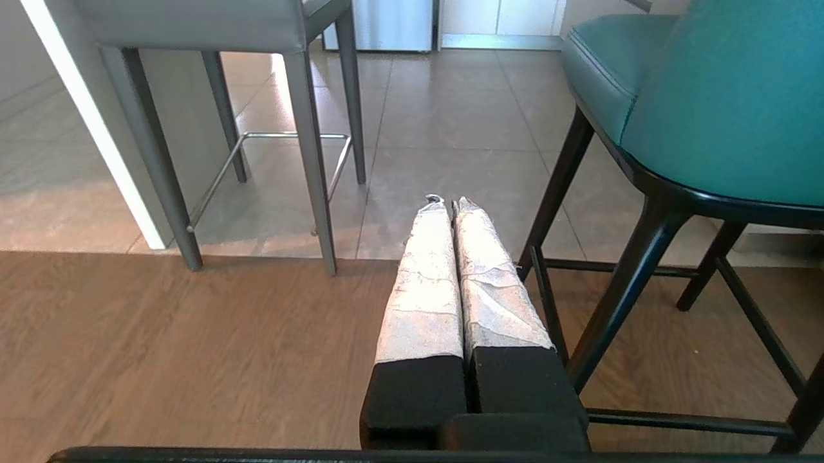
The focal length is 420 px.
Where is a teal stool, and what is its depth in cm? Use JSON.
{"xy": [696, 85], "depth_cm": 32.3}
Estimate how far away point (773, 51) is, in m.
0.278
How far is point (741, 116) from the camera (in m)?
0.312
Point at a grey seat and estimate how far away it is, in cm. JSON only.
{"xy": [210, 26], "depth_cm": 68.6}
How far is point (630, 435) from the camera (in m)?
0.748
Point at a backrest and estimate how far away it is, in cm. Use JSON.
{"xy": [178, 24], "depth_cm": 68.5}
